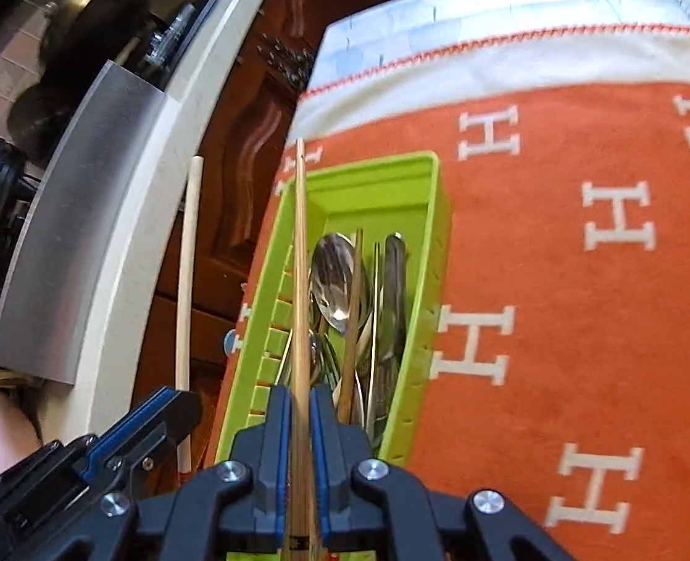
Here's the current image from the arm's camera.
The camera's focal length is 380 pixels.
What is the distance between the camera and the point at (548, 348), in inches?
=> 7.1in
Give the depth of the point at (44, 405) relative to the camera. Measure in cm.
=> 32.5cm
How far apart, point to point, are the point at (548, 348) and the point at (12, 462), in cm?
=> 45.5cm
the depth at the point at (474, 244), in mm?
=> 224mm
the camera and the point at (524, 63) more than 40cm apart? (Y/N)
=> N
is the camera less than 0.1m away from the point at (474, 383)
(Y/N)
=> N
